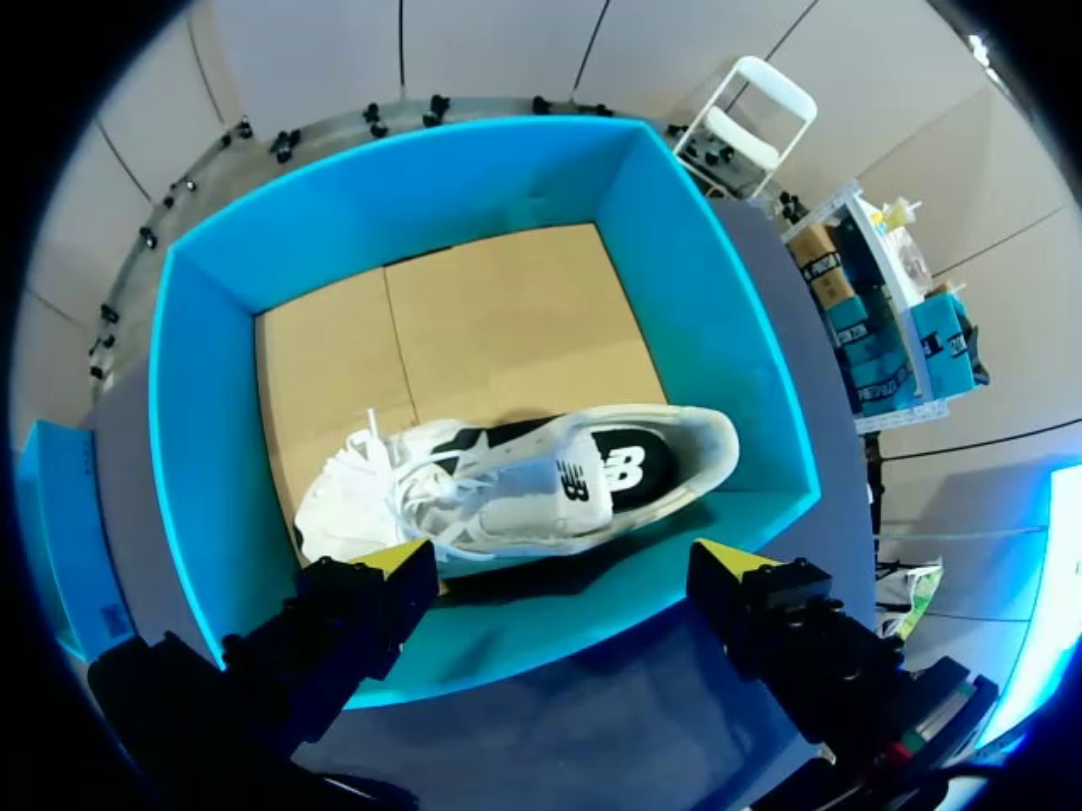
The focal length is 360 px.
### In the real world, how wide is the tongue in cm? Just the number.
4.2

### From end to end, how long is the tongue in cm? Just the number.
6.7

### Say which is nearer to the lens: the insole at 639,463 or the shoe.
shoe

